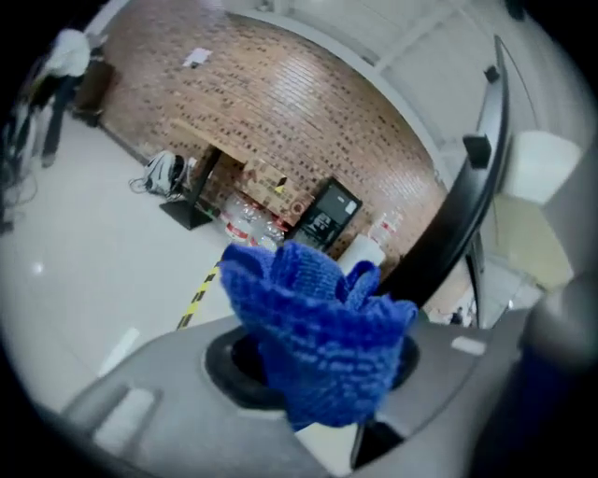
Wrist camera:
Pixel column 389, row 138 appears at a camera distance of 1.33 m.
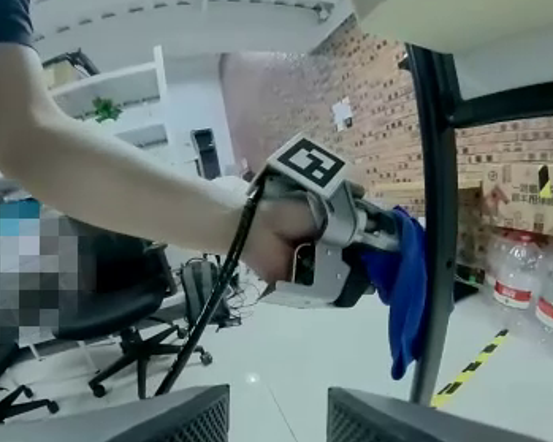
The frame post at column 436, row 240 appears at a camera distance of 0.20 m.
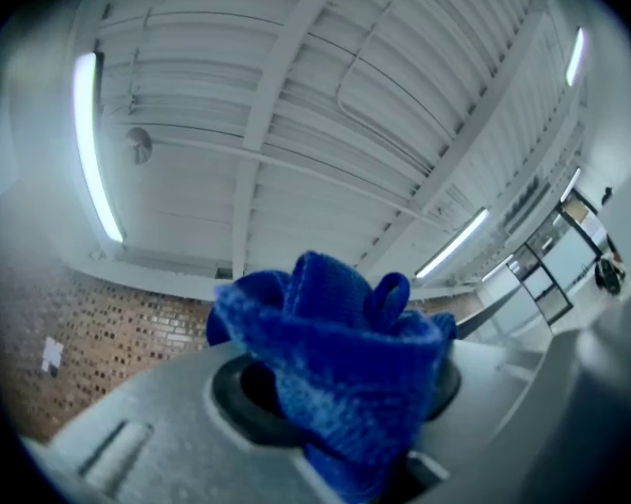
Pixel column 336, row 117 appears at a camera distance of 0.78 m.
